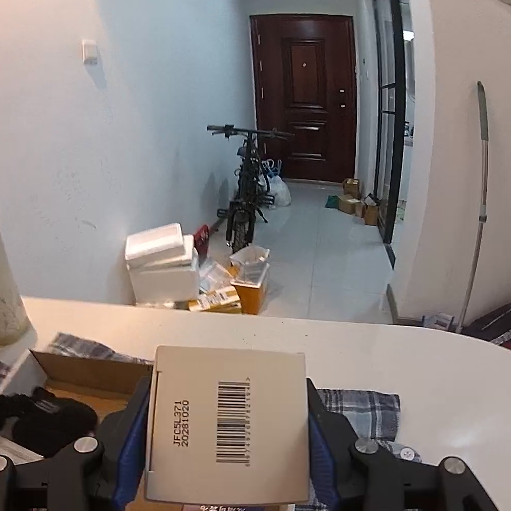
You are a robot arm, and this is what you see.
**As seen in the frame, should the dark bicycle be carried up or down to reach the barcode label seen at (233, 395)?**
down

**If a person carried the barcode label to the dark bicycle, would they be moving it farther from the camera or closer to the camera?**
farther

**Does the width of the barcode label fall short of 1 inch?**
yes

